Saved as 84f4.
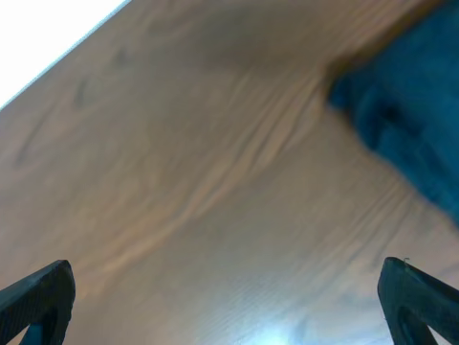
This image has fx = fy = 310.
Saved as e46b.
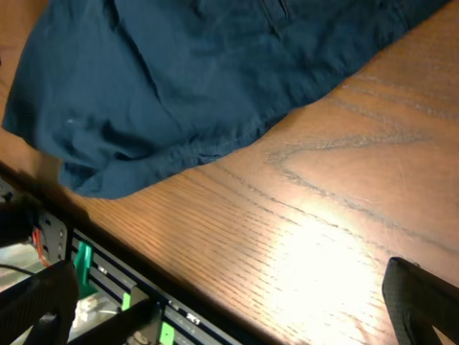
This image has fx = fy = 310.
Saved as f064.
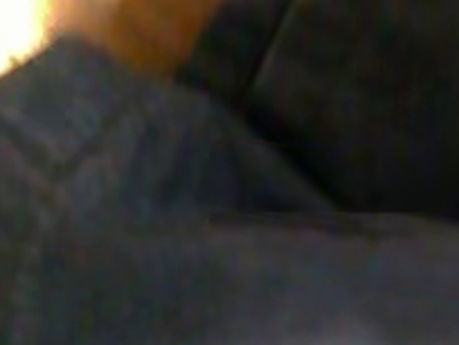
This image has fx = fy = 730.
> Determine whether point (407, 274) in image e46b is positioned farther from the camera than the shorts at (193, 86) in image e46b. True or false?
false
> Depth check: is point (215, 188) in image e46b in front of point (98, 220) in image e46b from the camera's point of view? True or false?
true
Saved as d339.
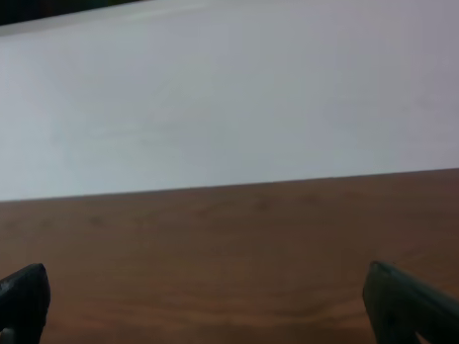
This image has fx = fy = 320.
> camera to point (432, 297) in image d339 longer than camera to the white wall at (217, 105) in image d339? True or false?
false
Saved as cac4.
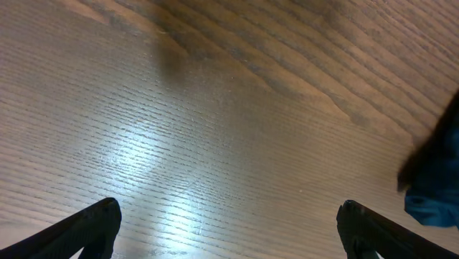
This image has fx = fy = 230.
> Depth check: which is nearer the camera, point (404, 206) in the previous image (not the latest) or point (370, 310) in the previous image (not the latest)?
Point (370, 310) in the previous image (not the latest) is closest.
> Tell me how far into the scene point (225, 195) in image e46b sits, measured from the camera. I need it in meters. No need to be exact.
Looks like 0.29 meters.
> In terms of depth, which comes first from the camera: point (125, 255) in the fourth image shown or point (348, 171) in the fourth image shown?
That would be point (125, 255) in the fourth image shown.
